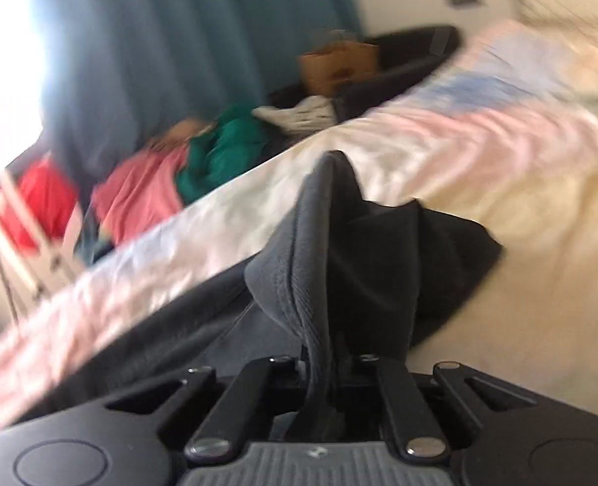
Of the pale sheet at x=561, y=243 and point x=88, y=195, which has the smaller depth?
The pale sheet at x=561, y=243 is closer.
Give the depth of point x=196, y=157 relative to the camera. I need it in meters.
1.057 m or so.
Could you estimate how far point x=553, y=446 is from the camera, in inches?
Point x=553, y=446 sits about 1.8 in away.
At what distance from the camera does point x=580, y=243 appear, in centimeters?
25.3 cm or so.
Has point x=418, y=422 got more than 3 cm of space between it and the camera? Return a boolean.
true
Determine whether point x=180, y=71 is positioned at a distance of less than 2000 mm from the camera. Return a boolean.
true
